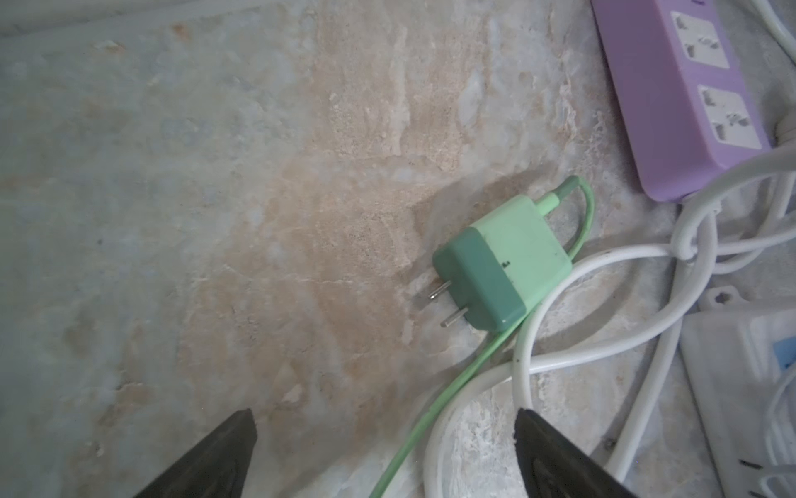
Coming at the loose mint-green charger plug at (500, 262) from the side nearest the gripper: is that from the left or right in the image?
left
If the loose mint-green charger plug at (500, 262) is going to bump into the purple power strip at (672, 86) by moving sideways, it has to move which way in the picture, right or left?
right
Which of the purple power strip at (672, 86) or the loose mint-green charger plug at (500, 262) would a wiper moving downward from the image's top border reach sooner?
the purple power strip
